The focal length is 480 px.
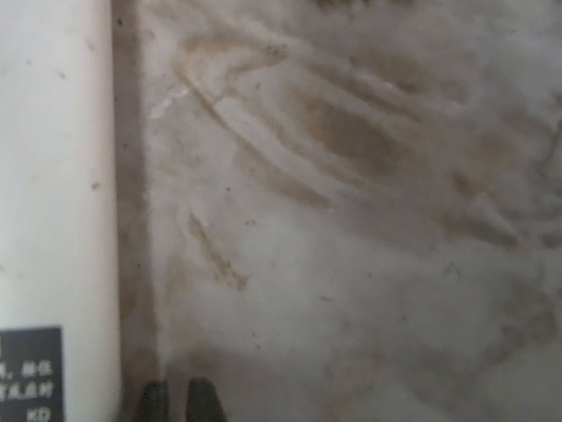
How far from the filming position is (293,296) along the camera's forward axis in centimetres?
11.0

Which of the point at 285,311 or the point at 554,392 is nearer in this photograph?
the point at 285,311

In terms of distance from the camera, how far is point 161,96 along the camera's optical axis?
9.4cm

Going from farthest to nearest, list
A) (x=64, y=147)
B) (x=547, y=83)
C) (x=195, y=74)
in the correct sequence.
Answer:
1. (x=547, y=83)
2. (x=195, y=74)
3. (x=64, y=147)

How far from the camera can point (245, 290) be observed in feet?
0.349

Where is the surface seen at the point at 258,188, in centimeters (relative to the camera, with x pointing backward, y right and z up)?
(-10.3, -0.5, 0.5)

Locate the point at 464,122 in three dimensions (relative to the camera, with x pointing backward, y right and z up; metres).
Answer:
(-0.113, 0.038, 0.019)

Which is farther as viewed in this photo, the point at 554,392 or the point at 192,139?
the point at 554,392

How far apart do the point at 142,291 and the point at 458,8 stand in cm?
8.7

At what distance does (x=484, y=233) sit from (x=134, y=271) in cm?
7.6

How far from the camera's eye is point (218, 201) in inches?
3.99

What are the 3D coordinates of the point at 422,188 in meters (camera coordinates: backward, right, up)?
(-0.113, 0.029, 0.005)

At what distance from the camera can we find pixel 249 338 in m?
0.109

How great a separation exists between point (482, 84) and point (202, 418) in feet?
0.280

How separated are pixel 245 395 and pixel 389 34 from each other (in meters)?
0.078

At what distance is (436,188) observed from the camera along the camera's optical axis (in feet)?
0.375

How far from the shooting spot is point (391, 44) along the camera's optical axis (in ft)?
0.346

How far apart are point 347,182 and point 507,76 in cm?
4.1

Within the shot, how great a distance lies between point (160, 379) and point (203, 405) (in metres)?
0.020

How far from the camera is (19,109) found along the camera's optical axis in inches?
2.81

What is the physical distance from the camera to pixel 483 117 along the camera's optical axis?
0.114 metres

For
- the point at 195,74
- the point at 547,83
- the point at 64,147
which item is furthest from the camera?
the point at 547,83

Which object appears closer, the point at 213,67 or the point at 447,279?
the point at 213,67
